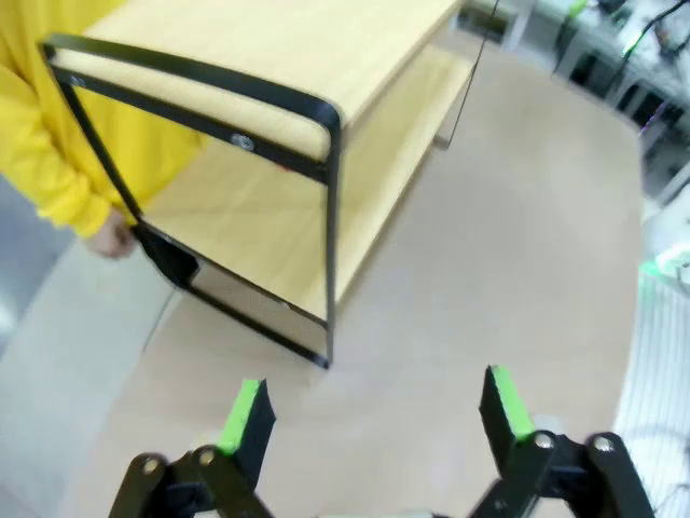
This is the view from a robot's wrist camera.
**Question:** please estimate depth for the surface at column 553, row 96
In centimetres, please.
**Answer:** Depth: 70.2 centimetres.

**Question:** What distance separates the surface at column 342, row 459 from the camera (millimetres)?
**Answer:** Roughly 393 millimetres from the viewpoint.

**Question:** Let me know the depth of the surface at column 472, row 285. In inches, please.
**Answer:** Somewhere near 19.6 inches.

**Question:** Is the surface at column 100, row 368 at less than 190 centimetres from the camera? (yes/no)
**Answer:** Yes.

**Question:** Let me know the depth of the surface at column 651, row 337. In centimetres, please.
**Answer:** Its depth is about 122.3 centimetres.

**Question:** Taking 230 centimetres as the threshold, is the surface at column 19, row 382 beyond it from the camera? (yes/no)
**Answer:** No.

